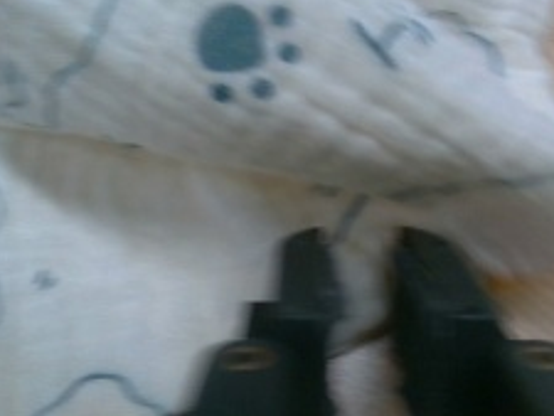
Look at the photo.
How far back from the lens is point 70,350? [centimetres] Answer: I'd say 9.1 cm.
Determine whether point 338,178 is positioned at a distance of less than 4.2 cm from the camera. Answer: No.
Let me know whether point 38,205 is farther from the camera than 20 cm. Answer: No.
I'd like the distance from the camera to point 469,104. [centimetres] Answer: 8.9 cm, roughly.
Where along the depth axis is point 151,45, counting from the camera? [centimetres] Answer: Maybe 10.0 cm.
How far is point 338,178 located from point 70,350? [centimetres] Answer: That's roughly 5.6 cm.
